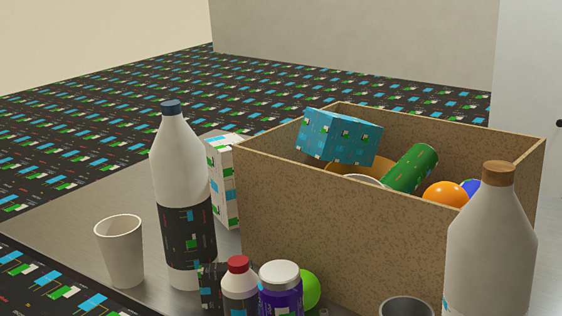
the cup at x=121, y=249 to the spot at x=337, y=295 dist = 35.4 centimeters.
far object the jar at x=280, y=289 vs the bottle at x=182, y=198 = The bottle.
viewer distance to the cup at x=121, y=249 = 86.1 centimeters.
